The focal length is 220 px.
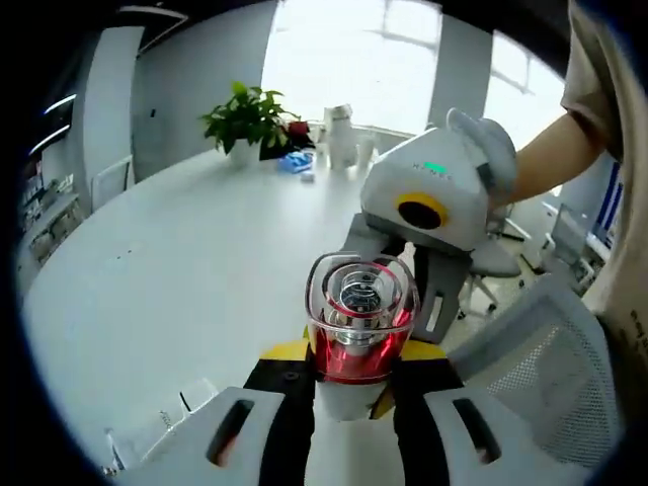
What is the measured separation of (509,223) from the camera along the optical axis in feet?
4.03

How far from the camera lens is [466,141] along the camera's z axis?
0.297 ft

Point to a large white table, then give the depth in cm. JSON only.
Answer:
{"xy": [172, 263], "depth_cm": 28.4}

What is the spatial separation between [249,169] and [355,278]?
0.84m

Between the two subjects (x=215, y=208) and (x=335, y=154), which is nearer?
(x=215, y=208)

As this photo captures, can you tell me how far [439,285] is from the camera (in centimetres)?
13.0

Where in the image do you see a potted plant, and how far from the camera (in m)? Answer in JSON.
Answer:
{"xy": [243, 116], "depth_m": 0.638}

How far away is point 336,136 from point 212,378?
0.78 meters

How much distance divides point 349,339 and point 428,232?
2.82 inches

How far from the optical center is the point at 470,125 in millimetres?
88

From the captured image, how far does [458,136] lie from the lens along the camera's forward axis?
93mm

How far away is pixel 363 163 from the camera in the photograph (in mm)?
909

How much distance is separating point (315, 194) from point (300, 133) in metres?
0.85

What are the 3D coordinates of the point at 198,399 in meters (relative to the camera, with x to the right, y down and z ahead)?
(-0.150, 0.153, 0.137)

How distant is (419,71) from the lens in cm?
149.2

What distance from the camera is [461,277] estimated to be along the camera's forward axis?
0.419 feet

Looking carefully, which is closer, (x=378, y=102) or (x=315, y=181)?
(x=315, y=181)

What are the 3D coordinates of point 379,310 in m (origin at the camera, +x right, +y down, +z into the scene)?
(0.013, 0.024, 0.079)

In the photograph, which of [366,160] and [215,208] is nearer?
[215,208]
